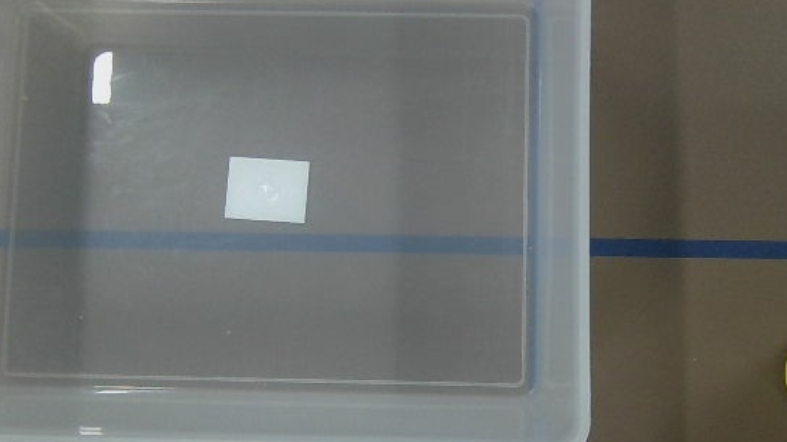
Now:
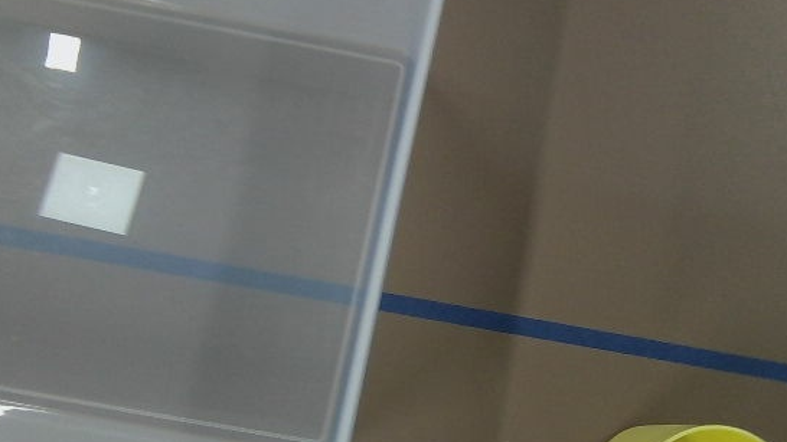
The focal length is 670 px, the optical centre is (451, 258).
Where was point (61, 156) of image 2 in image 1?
[231, 160]
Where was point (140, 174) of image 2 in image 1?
[305, 165]
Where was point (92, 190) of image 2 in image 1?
[267, 187]
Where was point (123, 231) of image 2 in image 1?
[302, 219]
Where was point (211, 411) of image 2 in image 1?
[413, 372]
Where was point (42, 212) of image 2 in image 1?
[227, 214]
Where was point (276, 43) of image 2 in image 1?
[407, 19]
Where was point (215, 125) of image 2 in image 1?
[366, 107]
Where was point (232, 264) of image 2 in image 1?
[406, 233]
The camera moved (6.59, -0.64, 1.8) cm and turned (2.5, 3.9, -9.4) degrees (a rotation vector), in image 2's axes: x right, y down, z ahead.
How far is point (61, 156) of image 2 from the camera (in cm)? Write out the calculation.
Same point in image 1: (231, 160)
Lens distortion: small
Corrected for the turn = (231, 160) rotated by (-2.5, -3.9, 9.4) degrees = (198, 149)
Shift in x = 198 - 61 = 137 px
Pixels from centre = 198 - 451 = -253 px
Depth = (focal length * move right - pixels from centre * move ahead) / shift = (670 * 6.59 - (-253) * 1.8) / 137 = (4415.3 - (-455.4)) / 137 = 4870.7 / 137 = 35.6 cm
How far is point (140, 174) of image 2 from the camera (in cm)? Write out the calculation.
Same point in image 1: (305, 165)
Lens distortion: small
Corrected for the turn = (305, 165) rotated by (-2.5, -3.9, 9.4) degrees = (273, 167)
Shift in x = 273 - 140 = 133 px
Pixels from centre = 273 - 451 = -178 px
Depth = (focal length * move right - pixels from centre * move ahead) / shift = (670 * 6.59 - (-178) * 1.8) / 133 = (4415.3 - (-320.4)) / 133 = 4735.7 / 133 = 35.6 cm
